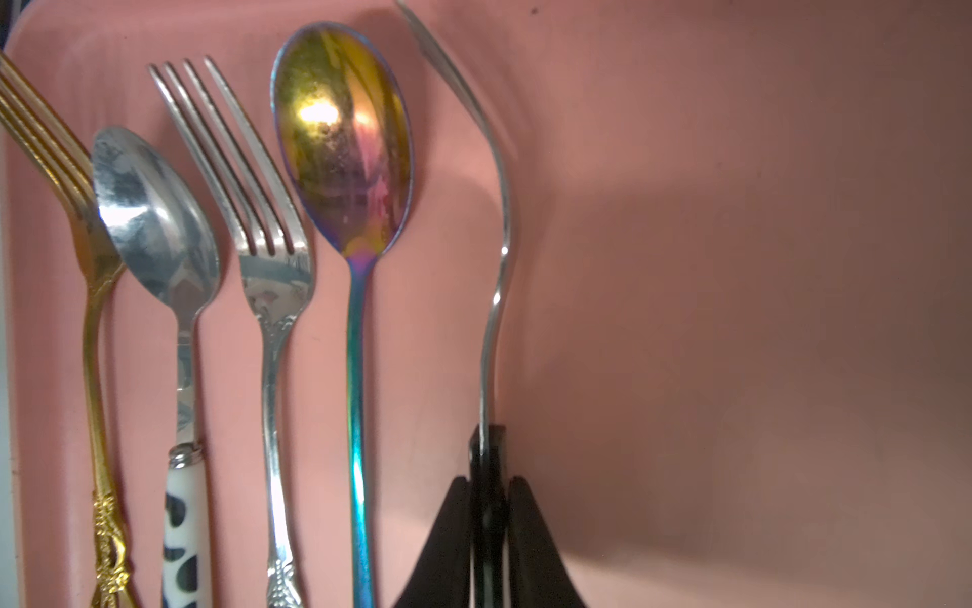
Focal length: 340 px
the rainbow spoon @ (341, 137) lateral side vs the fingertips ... left
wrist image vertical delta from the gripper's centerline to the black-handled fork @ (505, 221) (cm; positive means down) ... -6.3
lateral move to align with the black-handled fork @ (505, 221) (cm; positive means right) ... +0.5
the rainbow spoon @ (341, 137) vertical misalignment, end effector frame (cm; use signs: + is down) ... -8.4
